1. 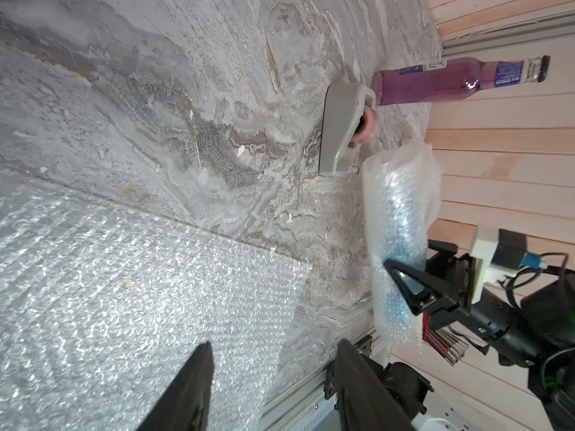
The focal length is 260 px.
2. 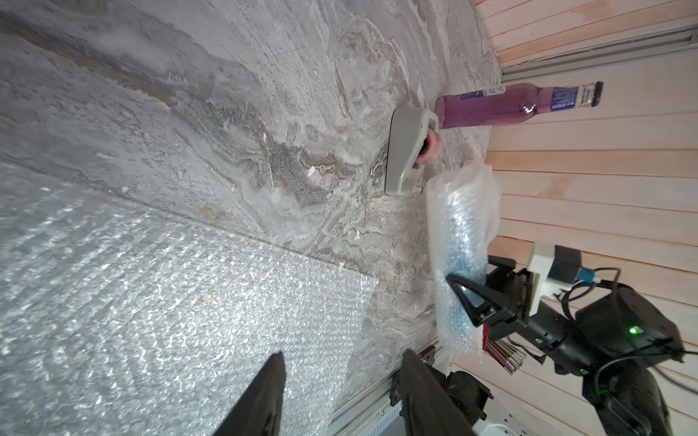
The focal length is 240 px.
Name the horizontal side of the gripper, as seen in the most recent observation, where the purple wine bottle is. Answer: right
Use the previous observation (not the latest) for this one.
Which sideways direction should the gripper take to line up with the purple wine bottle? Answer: right
